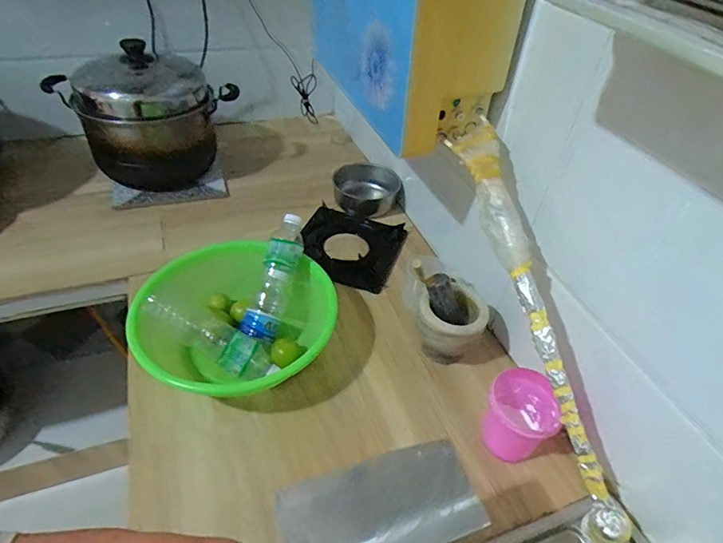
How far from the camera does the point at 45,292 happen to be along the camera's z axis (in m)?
0.795

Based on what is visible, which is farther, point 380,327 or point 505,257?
point 380,327

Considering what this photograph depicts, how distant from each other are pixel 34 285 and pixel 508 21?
87.6cm

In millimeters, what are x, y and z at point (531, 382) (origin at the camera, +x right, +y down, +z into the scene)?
(237, 155, 629)

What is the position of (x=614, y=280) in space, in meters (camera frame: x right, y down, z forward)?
(0.341, 0.012, 0.607)

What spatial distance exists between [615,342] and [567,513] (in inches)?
8.99

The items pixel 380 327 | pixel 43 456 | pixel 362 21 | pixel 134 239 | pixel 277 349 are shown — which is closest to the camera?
pixel 277 349

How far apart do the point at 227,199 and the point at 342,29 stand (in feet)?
1.467

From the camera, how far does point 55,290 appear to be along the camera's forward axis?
2.620 ft

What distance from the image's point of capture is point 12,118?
1.045 m

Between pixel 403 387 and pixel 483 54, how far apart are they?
19.08 inches

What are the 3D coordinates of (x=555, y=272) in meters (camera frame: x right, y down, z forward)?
(0.274, 0.002, 0.639)

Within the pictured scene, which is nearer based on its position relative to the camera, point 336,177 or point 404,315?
point 404,315

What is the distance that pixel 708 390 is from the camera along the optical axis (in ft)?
1.792

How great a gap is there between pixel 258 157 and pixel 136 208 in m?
0.341

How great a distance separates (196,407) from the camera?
63.7cm

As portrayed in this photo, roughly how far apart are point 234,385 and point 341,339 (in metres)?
0.215

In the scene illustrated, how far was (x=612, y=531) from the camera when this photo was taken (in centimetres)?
51.2

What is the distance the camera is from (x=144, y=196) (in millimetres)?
963

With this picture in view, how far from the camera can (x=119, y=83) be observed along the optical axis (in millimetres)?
964

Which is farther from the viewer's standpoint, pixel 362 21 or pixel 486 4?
pixel 362 21

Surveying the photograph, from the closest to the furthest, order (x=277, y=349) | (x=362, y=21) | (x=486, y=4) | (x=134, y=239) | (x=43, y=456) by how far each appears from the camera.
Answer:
1. (x=486, y=4)
2. (x=277, y=349)
3. (x=134, y=239)
4. (x=362, y=21)
5. (x=43, y=456)

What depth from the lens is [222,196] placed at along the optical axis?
3.322 ft
